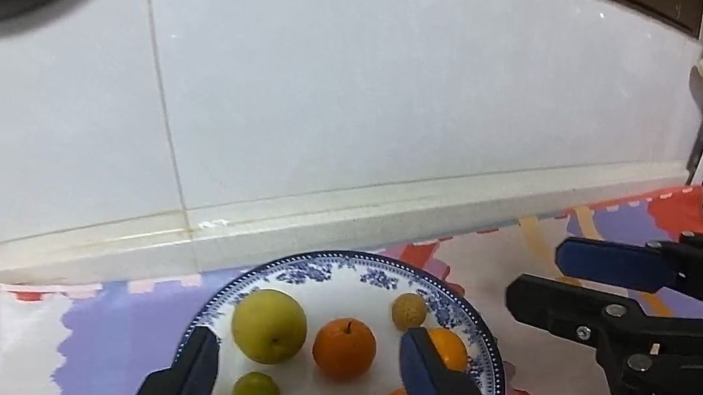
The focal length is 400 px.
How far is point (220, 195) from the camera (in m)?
0.309
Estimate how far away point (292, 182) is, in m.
0.316
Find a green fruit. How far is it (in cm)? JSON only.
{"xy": [267, 318], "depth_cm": 24.6}
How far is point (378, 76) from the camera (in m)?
0.275
